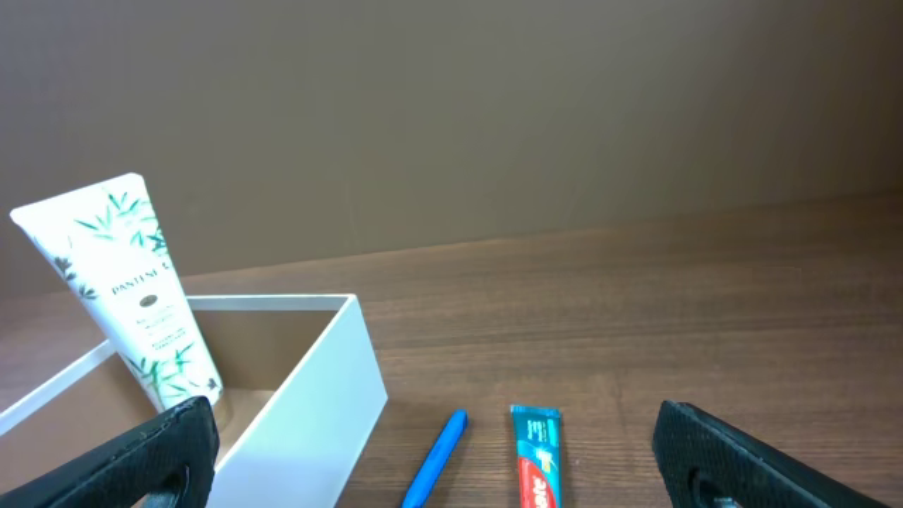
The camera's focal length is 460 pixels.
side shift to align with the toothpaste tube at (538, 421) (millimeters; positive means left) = -62
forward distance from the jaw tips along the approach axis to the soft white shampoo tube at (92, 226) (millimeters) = 202
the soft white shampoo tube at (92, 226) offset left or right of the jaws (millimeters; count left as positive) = 233
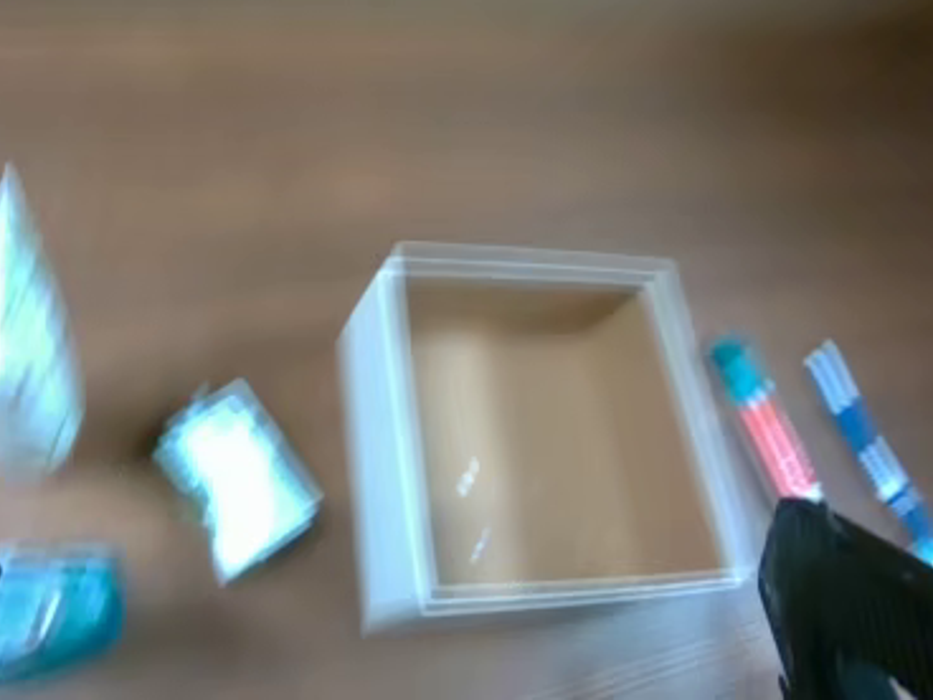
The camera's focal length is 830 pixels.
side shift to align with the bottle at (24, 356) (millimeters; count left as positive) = 136
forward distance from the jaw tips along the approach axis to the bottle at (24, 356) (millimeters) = 200
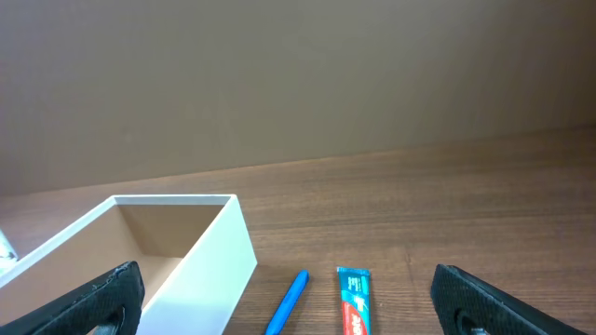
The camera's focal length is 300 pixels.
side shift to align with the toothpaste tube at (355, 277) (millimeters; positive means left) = -62
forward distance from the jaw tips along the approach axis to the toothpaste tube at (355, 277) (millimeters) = 169
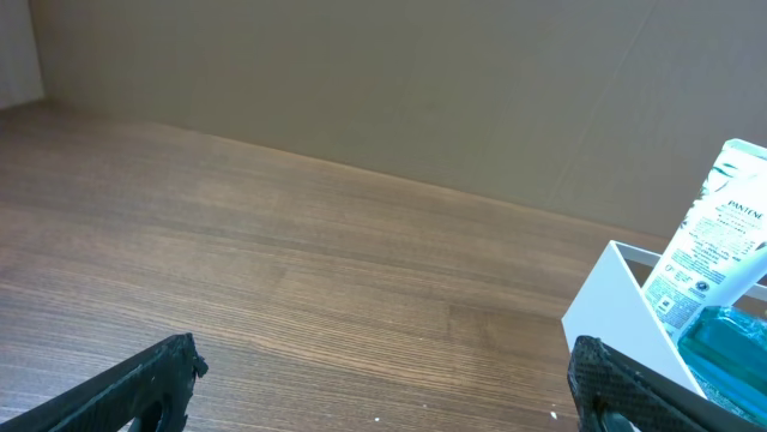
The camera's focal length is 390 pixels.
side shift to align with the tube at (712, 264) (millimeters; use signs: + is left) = -252
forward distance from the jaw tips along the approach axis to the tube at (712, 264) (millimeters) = 179
